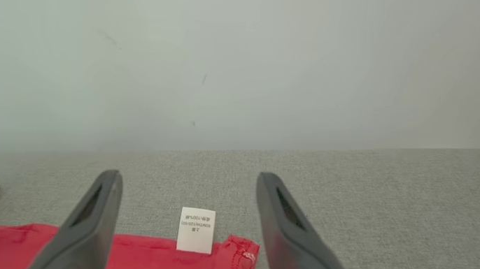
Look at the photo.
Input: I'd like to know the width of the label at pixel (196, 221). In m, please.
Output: 0.025
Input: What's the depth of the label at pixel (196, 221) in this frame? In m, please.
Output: 0.247
